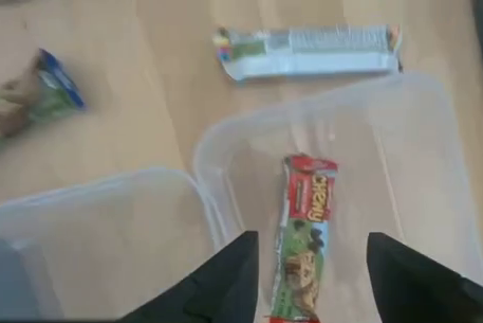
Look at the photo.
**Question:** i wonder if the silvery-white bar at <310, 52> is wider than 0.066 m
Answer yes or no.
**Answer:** no

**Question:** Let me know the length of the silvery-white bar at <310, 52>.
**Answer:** 13.1 cm

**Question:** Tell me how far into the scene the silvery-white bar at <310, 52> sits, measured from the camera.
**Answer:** 23.8 cm

